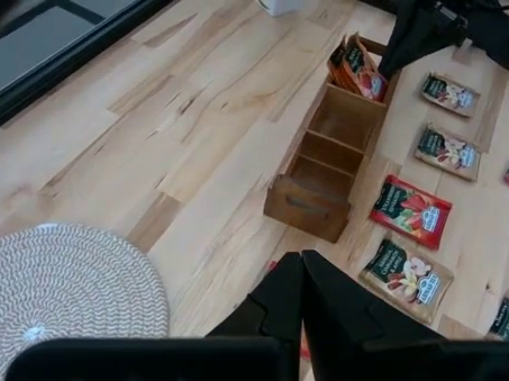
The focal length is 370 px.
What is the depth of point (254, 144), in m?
0.416
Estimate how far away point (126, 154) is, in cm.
38.9
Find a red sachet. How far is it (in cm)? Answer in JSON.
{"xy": [410, 211], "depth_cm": 38.3}
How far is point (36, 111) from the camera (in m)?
0.405
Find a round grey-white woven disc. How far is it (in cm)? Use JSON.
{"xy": [58, 281], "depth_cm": 30.5}
